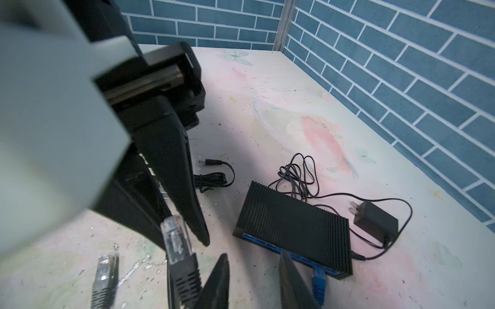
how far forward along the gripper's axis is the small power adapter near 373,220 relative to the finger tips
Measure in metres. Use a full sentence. Depth-wise, along the approach, the small power adapter near 373,220 lies in front of the fingers by 0.124 m.
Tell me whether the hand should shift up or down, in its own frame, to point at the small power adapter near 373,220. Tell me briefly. You'd move down.
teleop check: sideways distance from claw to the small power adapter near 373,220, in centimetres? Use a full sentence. The TCP must translate sideways to align with the small power adapter near 373,220, by 17.7 cm to the right.
